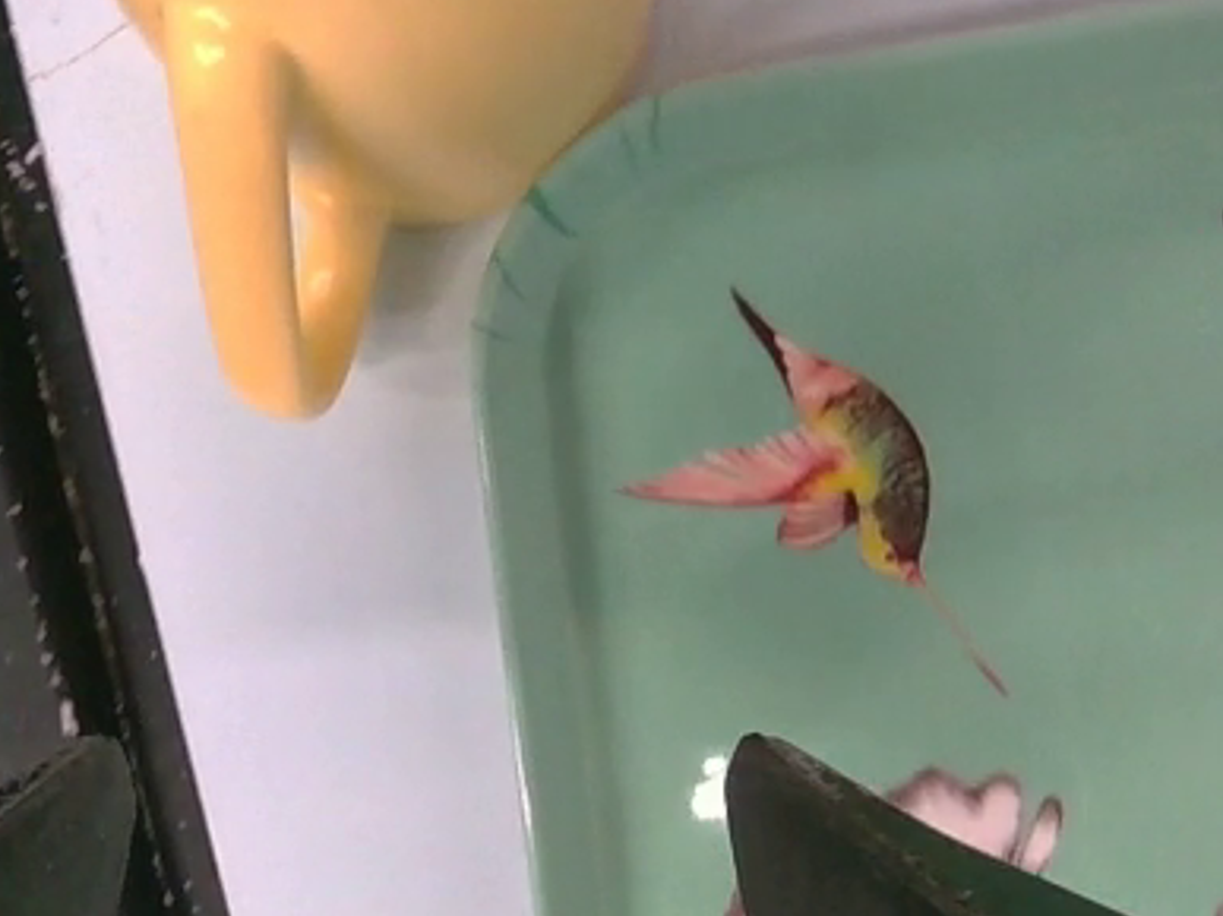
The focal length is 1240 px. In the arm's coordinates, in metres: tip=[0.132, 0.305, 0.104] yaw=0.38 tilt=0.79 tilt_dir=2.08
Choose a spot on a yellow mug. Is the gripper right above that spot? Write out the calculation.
Yellow mug: at (355, 20)
Where the gripper would land: (489, 666)
Gap right in the picture ≈ -0.006 m
Gap up in the picture ≈ 0.084 m
Picture right, in the arm's axes = (cos(yaw), sin(yaw)) = (cos(0.38), sin(0.38)) = (0.929, 0.371)
Picture up, in the arm's axes = (-sin(yaw), cos(yaw)) = (-0.371, 0.929)
Move = gap right × picture right + gap up × picture up = -0.006 × (0.929, 0.371) + 0.084 × (-0.371, 0.929) = (-0.037, 0.076) m
Goal = tip + move = (0.132, 0.305) + (-0.037, 0.076) = (0.095, 0.381) m
Length of the move = √((-0.037)² + 0.076²) = 0.085 m
Lined up (within 0.02 m)? 0.085 ≥ 0.02, so no
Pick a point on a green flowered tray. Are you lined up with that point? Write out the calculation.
Green flowered tray: at (1053, 336)
Where the gripper would land: (489, 666)
Gap right in the picture ≈ 0.097 m
Gap up in the picture ≈ 0.058 m
Picture right, in the arm's axes = (cos(yaw), sin(yaw)) = (cos(0.38), sin(0.38)) = (0.929, 0.371)
Picture up, in the arm's axes = (-sin(yaw), cos(yaw)) = (-0.371, 0.929)
Move = gap right × picture right + gap up × picture up = 0.097 × (0.929, 0.371) + 0.058 × (-0.371, 0.929) = (0.069, 0.090) m
Goal = tip + move = (0.132, 0.305) + (0.069, 0.090) = (0.201, 0.395) m
Length of the move = √(0.069² + 0.090²) = 0.113 m
Lined up (within 0.02 m)? 0.113 ≥ 0.02, so no
